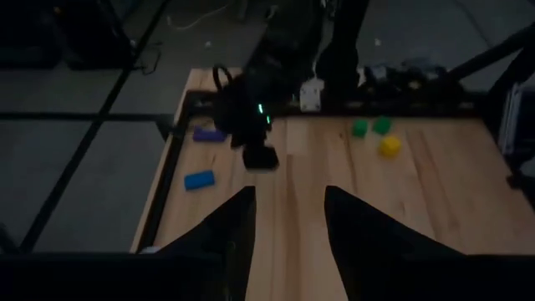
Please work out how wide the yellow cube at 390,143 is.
approximately 4 centimetres
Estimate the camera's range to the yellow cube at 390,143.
approximately 59 centimetres
